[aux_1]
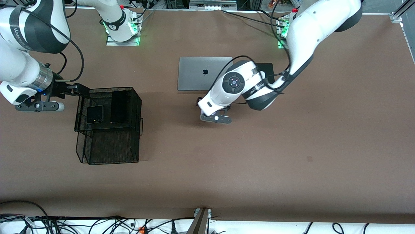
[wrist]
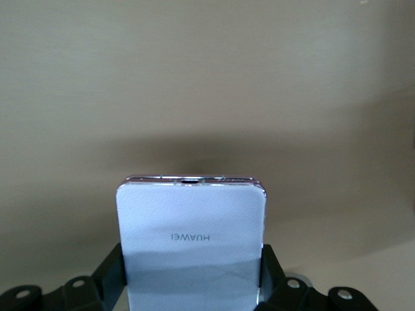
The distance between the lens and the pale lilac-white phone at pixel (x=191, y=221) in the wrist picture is 12.8 centimeters.
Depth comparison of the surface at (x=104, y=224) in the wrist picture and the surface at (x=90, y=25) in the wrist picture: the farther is the surface at (x=104, y=224) in the wrist picture.
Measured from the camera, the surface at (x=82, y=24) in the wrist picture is 20.9 centimeters away.
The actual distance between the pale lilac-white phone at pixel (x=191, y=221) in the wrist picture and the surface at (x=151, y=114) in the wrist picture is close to 14.1 centimeters.
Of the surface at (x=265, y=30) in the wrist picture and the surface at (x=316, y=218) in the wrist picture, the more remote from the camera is the surface at (x=316, y=218) in the wrist picture.
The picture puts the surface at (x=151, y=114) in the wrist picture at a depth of 23.8 centimeters.
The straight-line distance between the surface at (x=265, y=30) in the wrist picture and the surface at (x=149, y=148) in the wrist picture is 16.2 centimeters.
